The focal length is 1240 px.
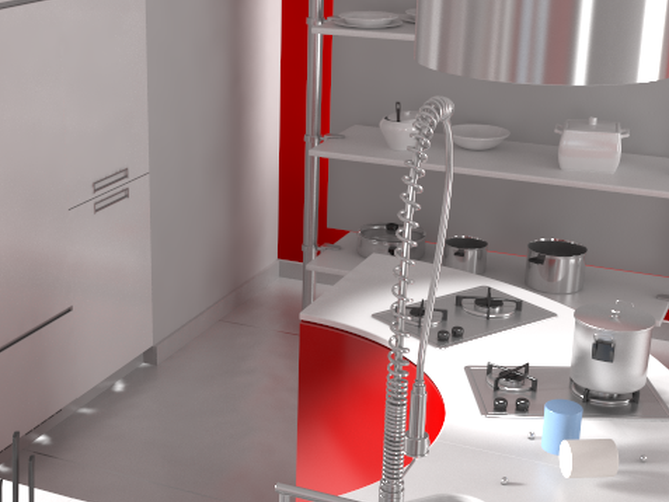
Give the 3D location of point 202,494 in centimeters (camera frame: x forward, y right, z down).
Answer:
(431, -46, 85)

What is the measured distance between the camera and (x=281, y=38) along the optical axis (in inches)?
241

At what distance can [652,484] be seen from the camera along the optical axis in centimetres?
270

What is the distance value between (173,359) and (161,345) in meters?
0.09

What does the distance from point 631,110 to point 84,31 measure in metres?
2.29

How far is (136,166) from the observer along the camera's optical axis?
4.97 m

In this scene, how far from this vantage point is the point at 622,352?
3.00m

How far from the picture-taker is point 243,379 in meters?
5.24

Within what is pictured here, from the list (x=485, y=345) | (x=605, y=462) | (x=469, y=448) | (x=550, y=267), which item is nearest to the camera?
(x=605, y=462)

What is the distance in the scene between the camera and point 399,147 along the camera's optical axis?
525 cm

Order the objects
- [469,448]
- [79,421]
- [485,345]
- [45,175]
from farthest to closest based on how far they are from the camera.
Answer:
1. [79,421]
2. [45,175]
3. [485,345]
4. [469,448]

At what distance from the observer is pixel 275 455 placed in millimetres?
4609

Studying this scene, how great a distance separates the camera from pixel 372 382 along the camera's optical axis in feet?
11.5

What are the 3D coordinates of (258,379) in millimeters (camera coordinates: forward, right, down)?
(5247, -321, 544)

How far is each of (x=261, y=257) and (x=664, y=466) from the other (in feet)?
12.1

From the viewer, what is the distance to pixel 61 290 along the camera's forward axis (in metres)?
4.58

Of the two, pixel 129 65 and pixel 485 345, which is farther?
pixel 129 65

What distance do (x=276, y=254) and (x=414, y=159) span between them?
15.1ft

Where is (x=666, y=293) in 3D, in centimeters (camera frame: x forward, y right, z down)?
(519, 134, 18)

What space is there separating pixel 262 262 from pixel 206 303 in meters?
0.62

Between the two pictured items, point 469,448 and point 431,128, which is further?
point 469,448

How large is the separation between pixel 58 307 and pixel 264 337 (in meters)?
1.34

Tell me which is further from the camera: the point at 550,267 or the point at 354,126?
the point at 354,126
